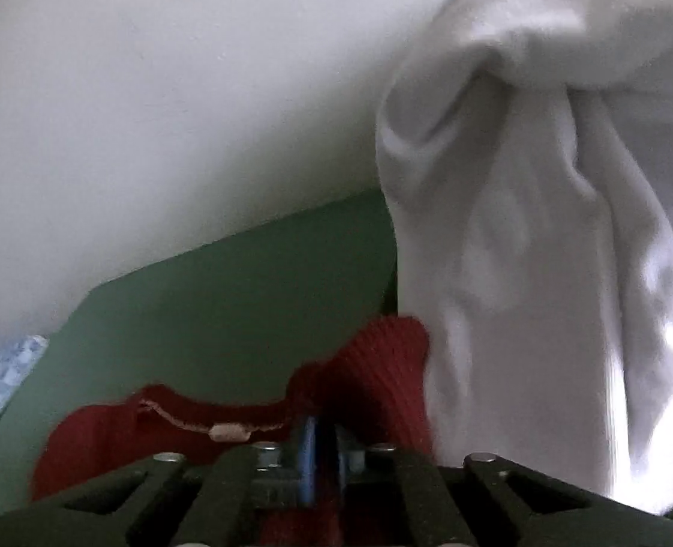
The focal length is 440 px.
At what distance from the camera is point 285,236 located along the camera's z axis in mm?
413

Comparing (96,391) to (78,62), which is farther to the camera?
(78,62)

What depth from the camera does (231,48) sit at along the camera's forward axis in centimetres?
41.6

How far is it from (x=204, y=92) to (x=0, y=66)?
0.34 meters

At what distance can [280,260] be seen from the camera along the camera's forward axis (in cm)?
37.8

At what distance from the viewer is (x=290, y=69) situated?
16.63 inches

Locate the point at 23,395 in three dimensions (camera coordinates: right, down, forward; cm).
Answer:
(-33.2, 12.1, 36.6)

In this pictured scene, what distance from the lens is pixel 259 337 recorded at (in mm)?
297

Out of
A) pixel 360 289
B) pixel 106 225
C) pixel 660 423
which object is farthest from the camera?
pixel 106 225

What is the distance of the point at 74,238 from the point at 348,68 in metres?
0.51

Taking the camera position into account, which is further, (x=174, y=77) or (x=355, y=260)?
(x=174, y=77)

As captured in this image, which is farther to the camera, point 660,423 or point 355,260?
point 355,260

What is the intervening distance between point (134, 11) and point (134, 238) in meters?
0.33

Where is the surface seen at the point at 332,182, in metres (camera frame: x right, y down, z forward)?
(-0.005, -0.103, 0.495)

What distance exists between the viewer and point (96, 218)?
592 millimetres

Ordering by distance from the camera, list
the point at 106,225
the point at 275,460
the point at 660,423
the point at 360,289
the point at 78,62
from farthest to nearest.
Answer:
the point at 106,225 → the point at 78,62 → the point at 360,289 → the point at 660,423 → the point at 275,460

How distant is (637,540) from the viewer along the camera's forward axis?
1.82 inches

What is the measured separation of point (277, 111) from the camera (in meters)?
0.45

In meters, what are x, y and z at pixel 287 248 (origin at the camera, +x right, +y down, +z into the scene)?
(-0.044, -0.023, 0.393)

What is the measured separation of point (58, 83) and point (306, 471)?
59.6cm

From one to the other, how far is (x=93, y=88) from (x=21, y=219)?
0.32 metres

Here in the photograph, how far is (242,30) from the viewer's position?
402 mm

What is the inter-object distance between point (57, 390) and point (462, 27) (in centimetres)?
41.9
